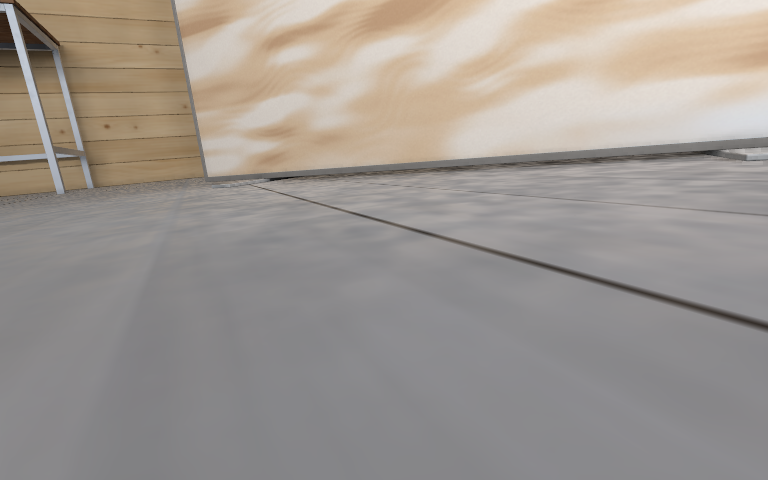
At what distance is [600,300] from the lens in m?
0.149

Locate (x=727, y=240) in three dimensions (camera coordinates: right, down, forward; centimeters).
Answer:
(19.1, 0.0, 21.0)

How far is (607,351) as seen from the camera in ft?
0.373

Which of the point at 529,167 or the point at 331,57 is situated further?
the point at 331,57

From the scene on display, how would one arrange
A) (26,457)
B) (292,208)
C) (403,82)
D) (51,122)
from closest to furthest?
1. (26,457)
2. (292,208)
3. (403,82)
4. (51,122)

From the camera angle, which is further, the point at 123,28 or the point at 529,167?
the point at 123,28

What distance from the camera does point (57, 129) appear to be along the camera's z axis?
7.588 feet

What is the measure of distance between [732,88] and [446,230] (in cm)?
78.0

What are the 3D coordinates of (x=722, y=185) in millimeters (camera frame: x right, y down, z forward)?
(353, -57, 394)

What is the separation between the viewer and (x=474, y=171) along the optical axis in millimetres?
911

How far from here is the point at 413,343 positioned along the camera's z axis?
0.128 metres

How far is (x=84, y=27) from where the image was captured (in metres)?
2.290

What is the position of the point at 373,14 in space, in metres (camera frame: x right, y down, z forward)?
(-0.027, -0.584, 0.978)

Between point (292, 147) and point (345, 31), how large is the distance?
372 mm

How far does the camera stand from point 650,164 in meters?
0.694

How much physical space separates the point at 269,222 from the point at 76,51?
279.9 centimetres

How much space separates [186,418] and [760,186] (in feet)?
1.668

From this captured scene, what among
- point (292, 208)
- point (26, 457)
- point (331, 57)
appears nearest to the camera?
point (26, 457)

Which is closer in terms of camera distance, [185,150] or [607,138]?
[607,138]

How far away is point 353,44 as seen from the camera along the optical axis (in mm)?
1022

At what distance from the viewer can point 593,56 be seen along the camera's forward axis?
79.0 centimetres

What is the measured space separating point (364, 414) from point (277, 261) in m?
0.170

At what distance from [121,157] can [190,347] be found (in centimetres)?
292.2
